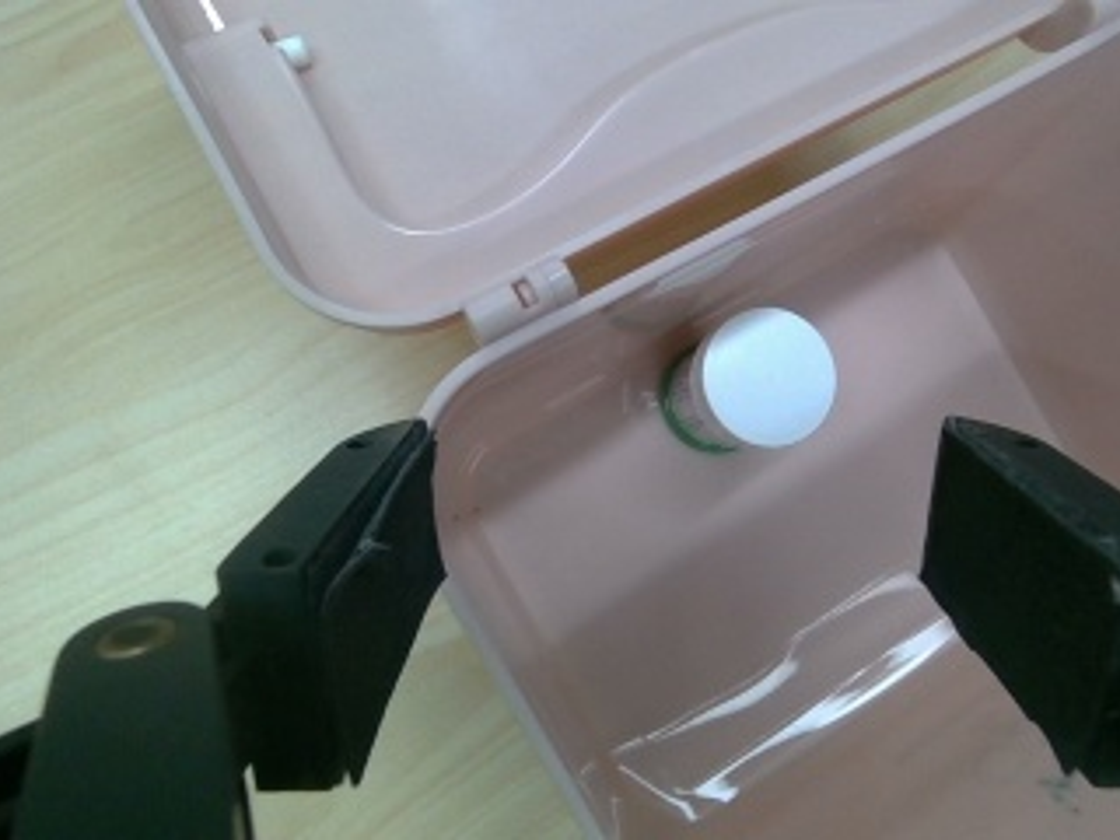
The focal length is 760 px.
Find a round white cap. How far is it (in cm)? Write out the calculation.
Location: (764, 355)
Opposite edges: (768, 309), (768, 446)
Size in the image = 446 − 309 = 137 px
Real size ≈ 3.9 cm
Distance = focal length × real size / size in the image = 760 × 3.9 / 137 = 21.6 cm
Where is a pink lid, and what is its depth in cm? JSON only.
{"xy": [442, 138], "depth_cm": 16.9}
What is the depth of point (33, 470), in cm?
23.3
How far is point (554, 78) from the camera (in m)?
0.174
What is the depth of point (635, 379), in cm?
26.5
